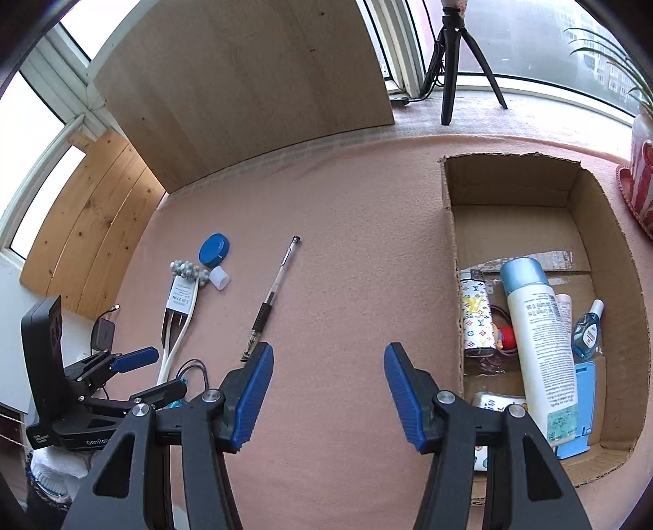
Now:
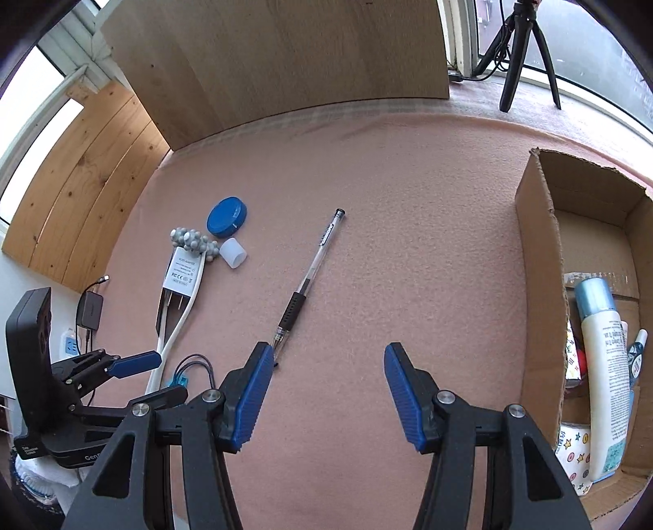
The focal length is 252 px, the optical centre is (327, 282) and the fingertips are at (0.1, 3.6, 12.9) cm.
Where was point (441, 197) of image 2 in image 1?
[377, 215]
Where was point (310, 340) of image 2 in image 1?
[275, 338]
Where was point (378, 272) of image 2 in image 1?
[324, 282]
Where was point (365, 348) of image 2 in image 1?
[316, 342]
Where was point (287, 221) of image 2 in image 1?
[259, 249]
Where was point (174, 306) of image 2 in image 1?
[175, 323]
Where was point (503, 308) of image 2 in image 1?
[430, 299]
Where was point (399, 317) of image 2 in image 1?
[340, 314]
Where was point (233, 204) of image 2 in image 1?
[218, 239]
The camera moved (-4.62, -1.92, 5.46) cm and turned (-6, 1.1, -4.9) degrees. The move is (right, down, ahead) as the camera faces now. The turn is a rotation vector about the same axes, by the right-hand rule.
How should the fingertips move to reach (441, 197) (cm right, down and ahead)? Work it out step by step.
Same point in image 1: (377, 215)
Lens distortion: too large to triangulate
Depth by eye ≈ 19.9 cm
Right of the camera ≈ 10.2 cm
Down from the camera ≈ -7.6 cm
Offset = (right, down, depth) − fingertips = (10.2, -7.6, 19.9) − (0.1, 3.6, 12.9) = (10.1, -11.2, 7.0) cm
Would closing now pinch that exact spot? no
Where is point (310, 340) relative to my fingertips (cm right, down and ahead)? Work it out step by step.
Same point in image 1: (275, 338)
Lens distortion: small
With the camera's turn undone = (275, 338) rotated by (6, -1.1, 4.9) degrees = (267, 306)
Shift in x = 267 − 310 = -43 px
Pixels from centre = 267 − 327 = -60 px
Depth = (focal length × move right − pixels from centre × move ahead) ÷ shift = (252 × (-4.62) − (-60) × 5.46) ÷ (-43) = (-1164.24 − (-327.6)) ÷ (-43) = -836.64 ÷ (-43) = 19.5 cm
Right of the camera = (x − centre x) × depth ÷ focal length = (310 − 327) × 19.5 ÷ 252 = -1.3 cm
Down from the camera = (y − centre y) × depth ÷ focal length = (340 − 282) × 19.5 ÷ 252 = 4.5 cm
Offset = (right, down, depth) − fingertips = (-1.3, 4.5, 19.5) − (0.1, 3.6, 12.9) = (-1.4, 0.9, 6.6) cm
Would closing now pinch that exact spot? no
